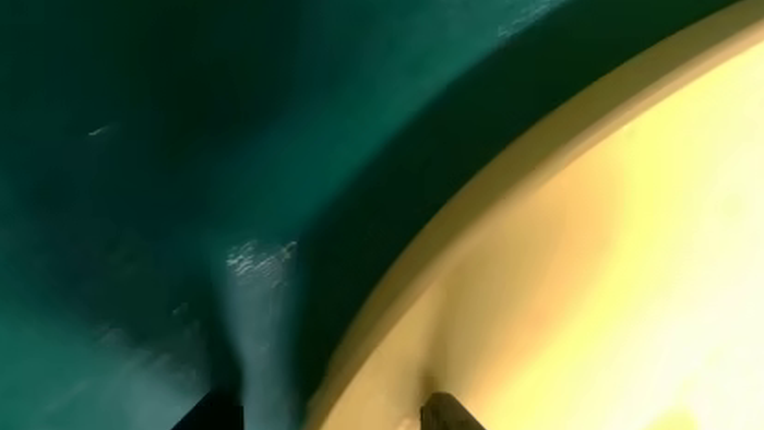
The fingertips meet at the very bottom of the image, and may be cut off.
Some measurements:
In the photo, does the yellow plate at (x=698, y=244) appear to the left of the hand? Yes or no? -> no
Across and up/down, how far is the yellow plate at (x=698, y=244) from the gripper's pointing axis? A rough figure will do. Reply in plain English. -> The in-plane displacement from the gripper axis to the yellow plate at (x=698, y=244) amounts to 6 centimeters to the right and 2 centimeters up.
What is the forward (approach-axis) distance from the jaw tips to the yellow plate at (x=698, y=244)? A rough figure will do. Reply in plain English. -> Only counting the approach direction, the yellow plate at (x=698, y=244) is forward of the fingertip plane by 2 centimeters.
